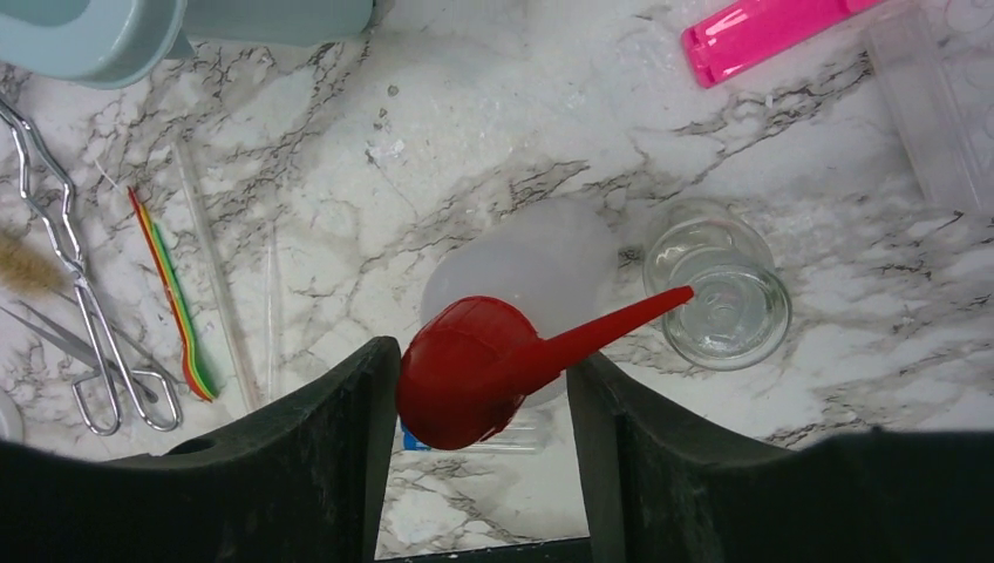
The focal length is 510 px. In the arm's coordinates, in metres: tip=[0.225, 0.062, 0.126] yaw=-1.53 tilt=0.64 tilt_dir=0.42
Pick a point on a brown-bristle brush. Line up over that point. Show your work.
Brown-bristle brush: at (32, 276)
Going straight down, the gripper lands at: (481, 349)
Error right in the image: about -0.342 m
Error up in the image: about -0.026 m, ignoring height (the point only appears above the landing spot because of the viewpoint)
Image right, in the arm's axes = (cos(yaw), sin(yaw)) = (cos(-1.53), sin(-1.53)) = (0.041, -0.999)
Image up, in the arm's axes = (-sin(yaw), cos(yaw)) = (0.999, 0.041)
Move = error right * image right + error up * image up = -0.342 * (0.041, -0.999) + (-0.026) * (0.999, 0.041) = (-0.040, 0.341) m
Goal = tip + move = (0.225, 0.062) + (-0.040, 0.341) = (0.185, 0.403) m
Length of the move = sqrt((-0.040)^2 + 0.341^2) = 0.343 m
Already lined up (within 0.02 m)? 0.343 >= 0.02, so no
